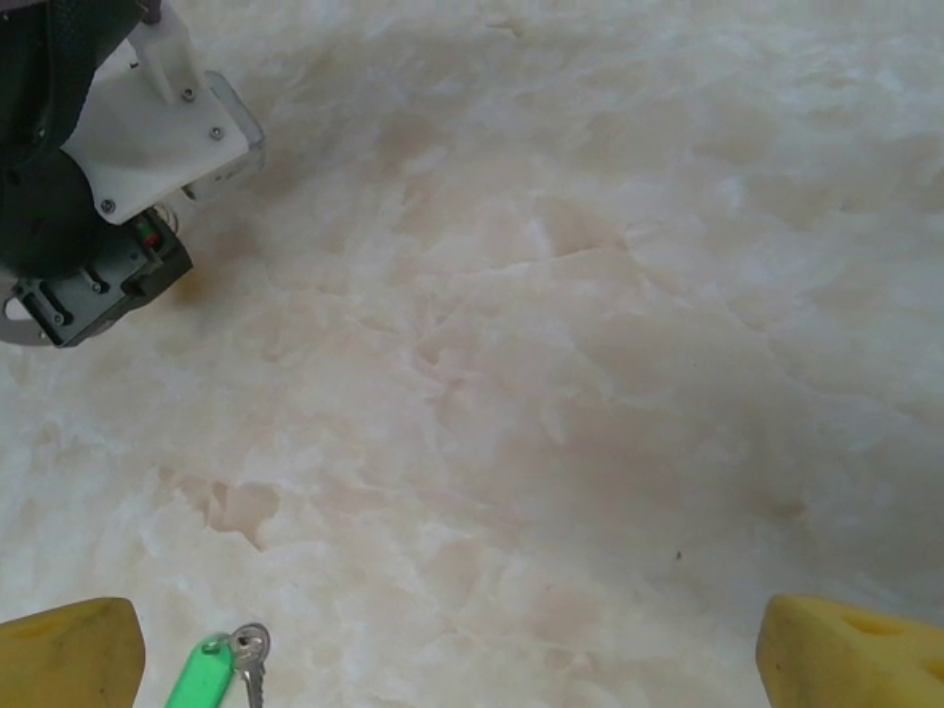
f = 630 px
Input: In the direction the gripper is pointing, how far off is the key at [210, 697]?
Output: 9.9 cm from the fingertips.
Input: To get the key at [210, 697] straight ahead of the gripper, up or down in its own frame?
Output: You'd move down.
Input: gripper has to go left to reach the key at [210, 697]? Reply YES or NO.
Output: YES
